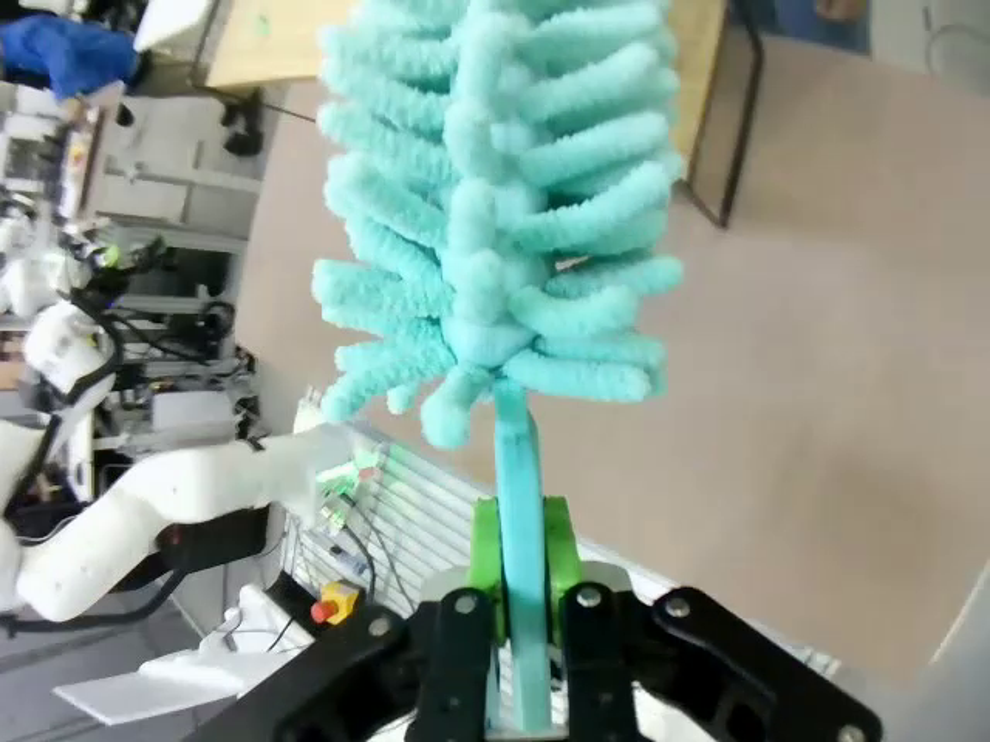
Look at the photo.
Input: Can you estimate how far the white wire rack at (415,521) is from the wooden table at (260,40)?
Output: 77.1cm.
